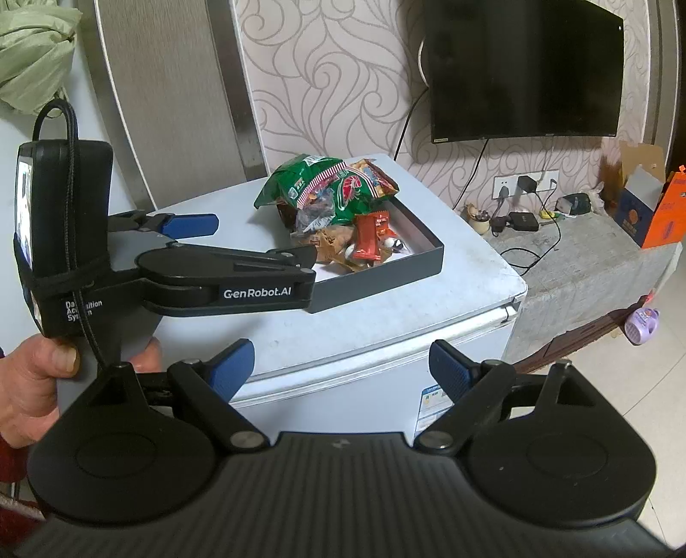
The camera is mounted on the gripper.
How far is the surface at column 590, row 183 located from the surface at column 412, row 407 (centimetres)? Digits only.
136.0
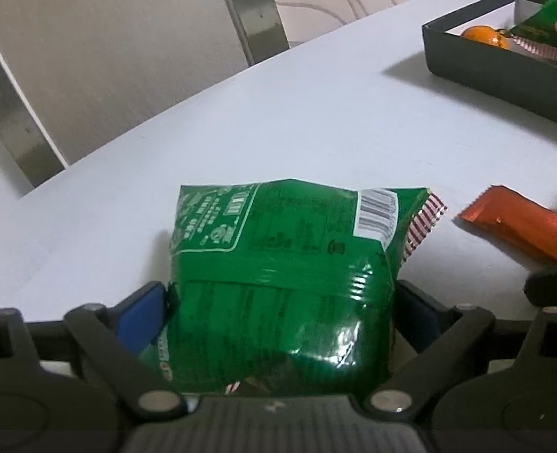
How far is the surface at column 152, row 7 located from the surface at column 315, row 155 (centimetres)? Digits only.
29.5
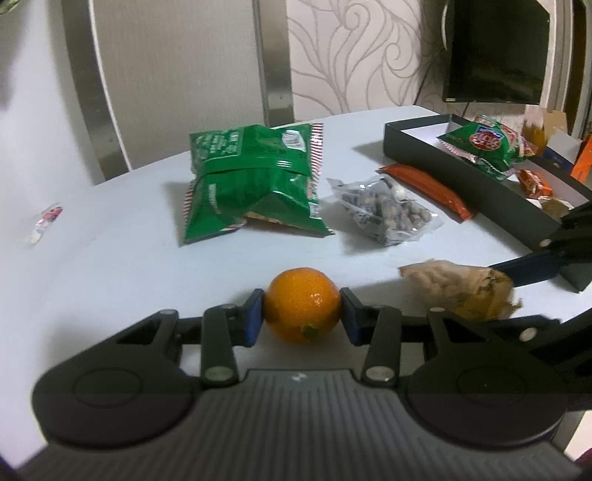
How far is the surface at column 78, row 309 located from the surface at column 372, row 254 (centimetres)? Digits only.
25.3
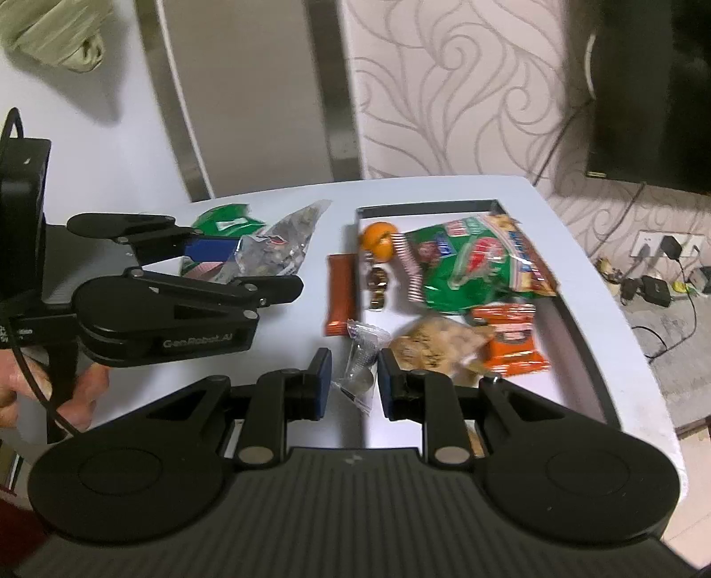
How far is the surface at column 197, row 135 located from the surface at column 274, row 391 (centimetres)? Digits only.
65.7
